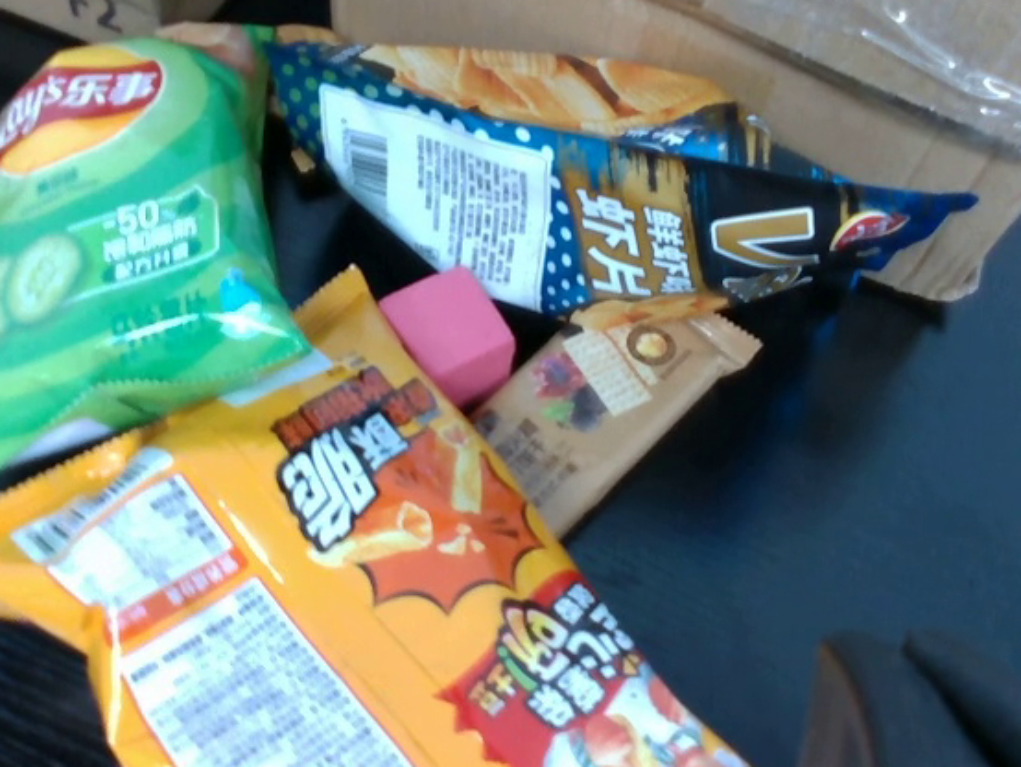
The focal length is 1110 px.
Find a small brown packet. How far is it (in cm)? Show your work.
Position in the image: (585, 408)
Endpoints: (559, 334), (659, 440)
Apparent size = √((659 - 559)² + (440 - 334)²) = 146 px
Actual size ≈ 5.4 cm
Distance = focal length × actual size / apparent size = 1110 × 5.4 / 146 = 41.1 cm
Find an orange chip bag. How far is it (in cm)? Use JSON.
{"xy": [334, 629], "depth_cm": 29.9}
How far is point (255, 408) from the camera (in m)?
0.340
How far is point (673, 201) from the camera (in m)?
0.353
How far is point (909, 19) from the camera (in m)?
0.347
